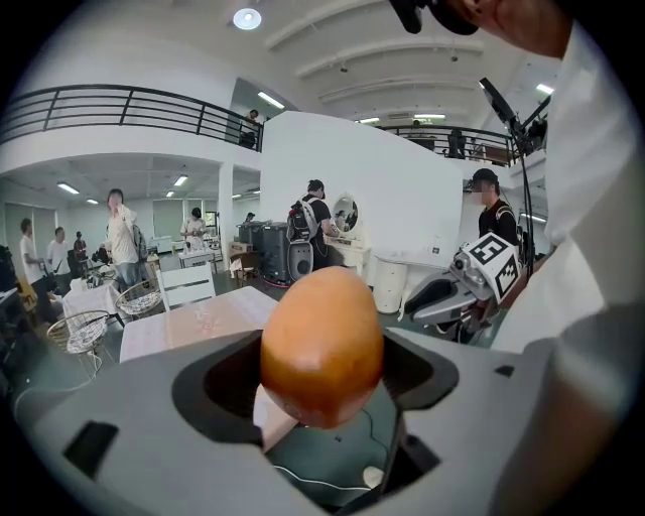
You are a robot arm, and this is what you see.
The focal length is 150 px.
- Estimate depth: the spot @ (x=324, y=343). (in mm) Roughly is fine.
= 76
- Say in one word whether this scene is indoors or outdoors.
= Indoors
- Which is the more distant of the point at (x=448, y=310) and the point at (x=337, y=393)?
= point at (x=448, y=310)
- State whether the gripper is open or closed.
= Partly open, around an object
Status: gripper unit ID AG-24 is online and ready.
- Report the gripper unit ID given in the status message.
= The gripper unit ID is AG-24.
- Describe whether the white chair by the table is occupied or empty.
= The white chair is empty.
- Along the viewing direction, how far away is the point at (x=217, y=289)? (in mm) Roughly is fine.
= 2435
